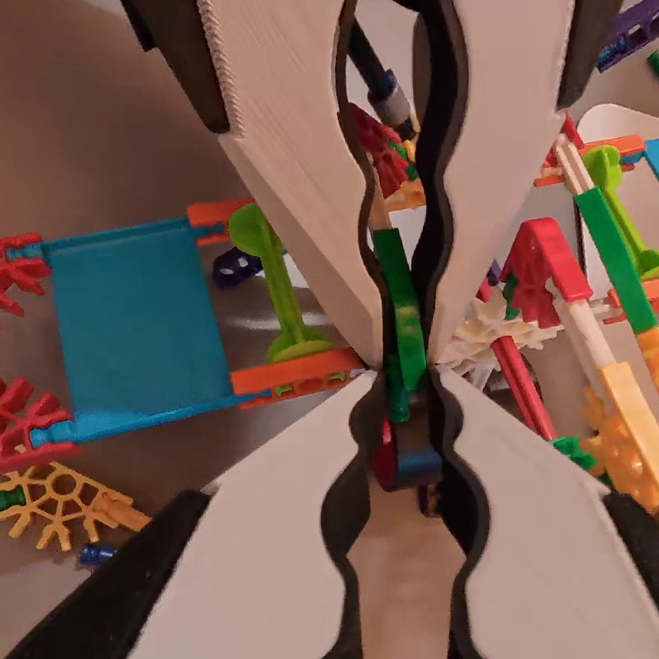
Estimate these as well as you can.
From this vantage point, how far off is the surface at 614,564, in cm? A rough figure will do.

7 cm

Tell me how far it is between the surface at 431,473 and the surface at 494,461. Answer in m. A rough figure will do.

0.07 m

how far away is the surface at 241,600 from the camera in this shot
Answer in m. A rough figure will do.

0.07 m

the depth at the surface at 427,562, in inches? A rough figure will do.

9 in

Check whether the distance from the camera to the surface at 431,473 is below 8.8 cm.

nope

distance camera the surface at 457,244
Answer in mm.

127 mm

